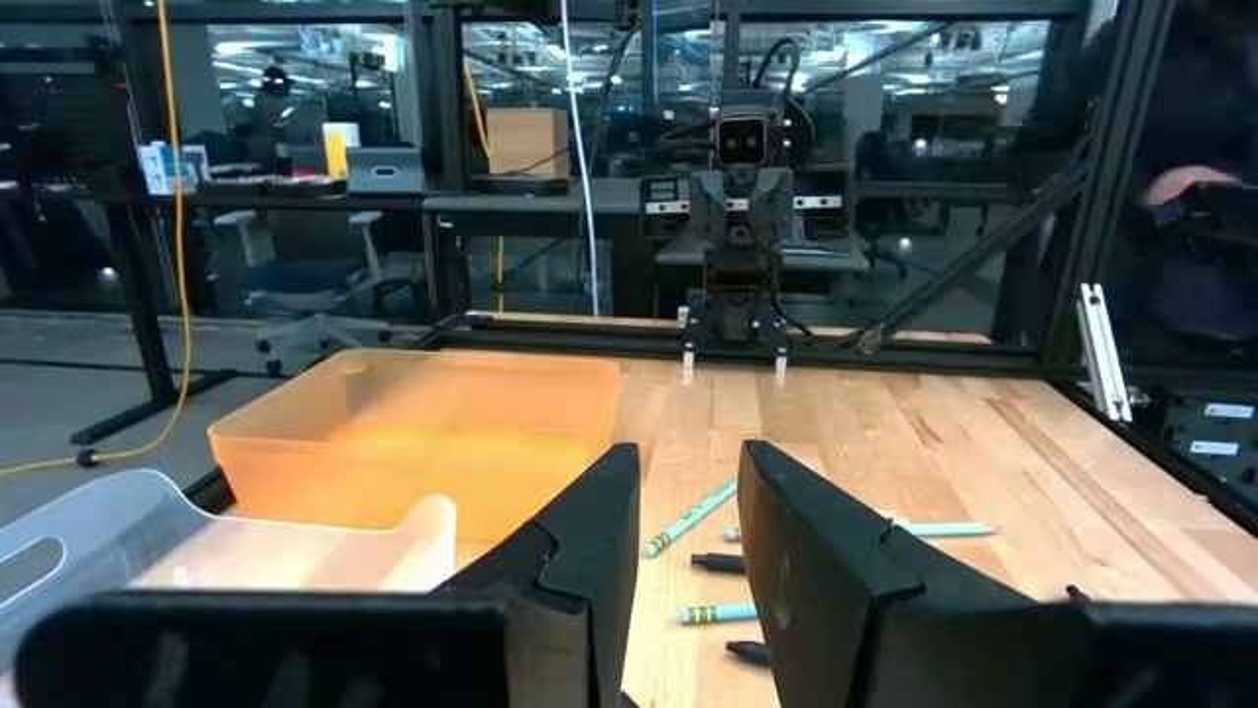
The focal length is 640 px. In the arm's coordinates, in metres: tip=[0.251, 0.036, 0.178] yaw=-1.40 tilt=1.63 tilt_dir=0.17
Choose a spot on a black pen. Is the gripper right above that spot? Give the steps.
Black pen: at (714, 561)
Spot straight below the gripper: below the image
Offset right in the image ≈ 0.042 m
Offset up in the image ≈ 0.242 m
Image right, in the arm's axes = (cos(yaw), sin(yaw)) = (cos(-1.40), sin(-1.40)) = (0.170, -0.985)
Image up, in the arm's axes = (-sin(yaw), cos(yaw)) = (0.985, 0.170)
Move = offset right * image right + offset up * image up = 0.042 * (0.170, -0.985) + 0.242 * (0.985, 0.170) = (0.246, 0.000) m
Goal = tip + move = (0.251, 0.036) + (0.246, 0.000) = (0.497, 0.036) m
Distance to move = sqrt(0.246^2 + 0.000^2) = 0.246 m
Lined up (within 0.02 m)? 0.246 >= 0.02, so no
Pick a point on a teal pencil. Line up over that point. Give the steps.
Teal pencil: at (661, 541)
Spot straight below the gripper: below the image
Offset right in the image ≈ 0.010 m
Offset up in the image ≈ 0.266 m
Image right, in the arm's axes = (cos(yaw), sin(yaw)) = (cos(-1.40), sin(-1.40)) = (0.170, -0.985)
Image up, in the arm's axes = (-sin(yaw), cos(yaw)) = (0.985, 0.170)
Move = offset right * image right + offset up * image up = 0.010 * (0.170, -0.985) + 0.266 * (0.985, 0.170) = (0.264, 0.035) m
Goal = tip + move = (0.251, 0.036) + (0.264, 0.035) = (0.515, 0.071) m
Distance to move = sqrt(0.264^2 + 0.035^2) = 0.266 m
Lined up before the move (within 0.02 m)? 0.266 >= 0.02, so no
